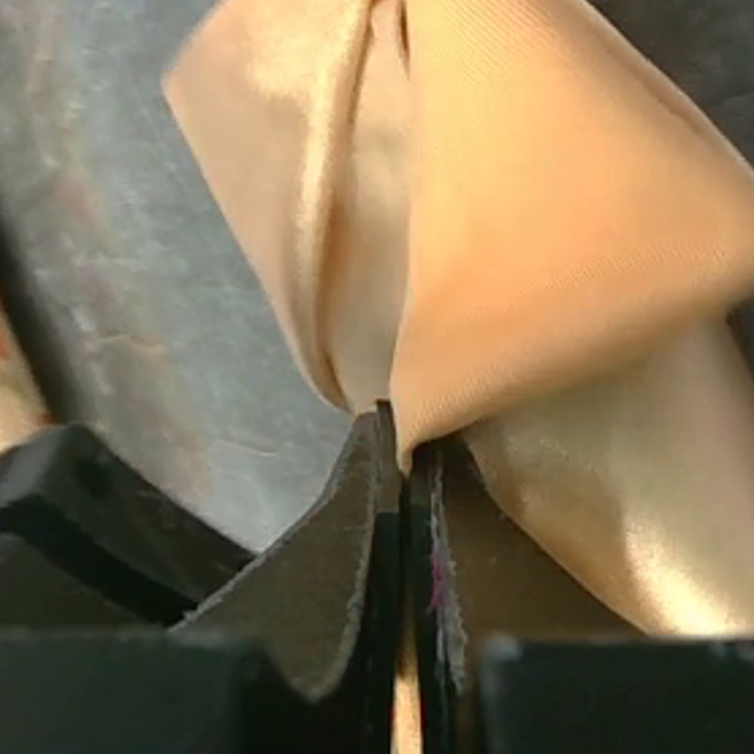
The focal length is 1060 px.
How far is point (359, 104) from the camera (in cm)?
14.0
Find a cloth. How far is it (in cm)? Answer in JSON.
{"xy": [500, 231], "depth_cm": 12.3}
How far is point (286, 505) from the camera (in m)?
0.293
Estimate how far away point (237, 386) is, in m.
0.289
